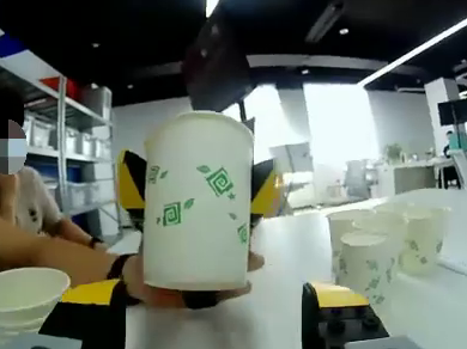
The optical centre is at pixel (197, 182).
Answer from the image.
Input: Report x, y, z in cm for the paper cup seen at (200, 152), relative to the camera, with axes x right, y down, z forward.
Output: -0.5, -0.9, 13.3
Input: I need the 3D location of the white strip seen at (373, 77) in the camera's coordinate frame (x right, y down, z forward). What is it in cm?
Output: 341.3, -196.1, 430.0
